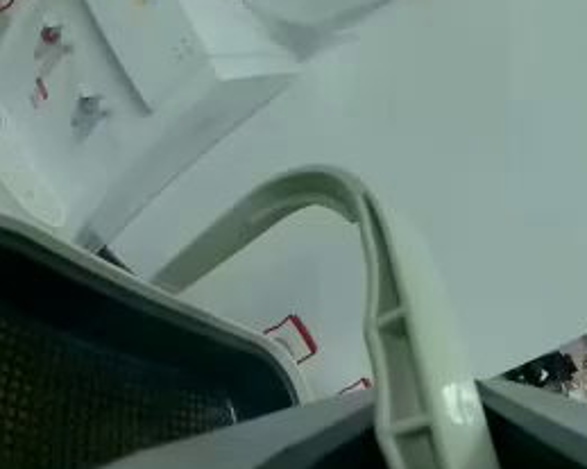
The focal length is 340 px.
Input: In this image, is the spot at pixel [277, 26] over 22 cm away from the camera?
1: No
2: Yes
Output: 2
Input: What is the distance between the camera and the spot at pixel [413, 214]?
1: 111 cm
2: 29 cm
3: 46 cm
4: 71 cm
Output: 4
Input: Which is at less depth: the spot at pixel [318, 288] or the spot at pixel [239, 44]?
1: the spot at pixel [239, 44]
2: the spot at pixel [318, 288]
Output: 1
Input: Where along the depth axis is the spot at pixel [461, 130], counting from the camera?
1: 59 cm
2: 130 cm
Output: 1
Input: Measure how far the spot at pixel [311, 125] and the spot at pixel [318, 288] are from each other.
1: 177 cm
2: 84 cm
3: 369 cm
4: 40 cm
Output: 4
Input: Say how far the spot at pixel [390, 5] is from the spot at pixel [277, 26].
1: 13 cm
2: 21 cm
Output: 2
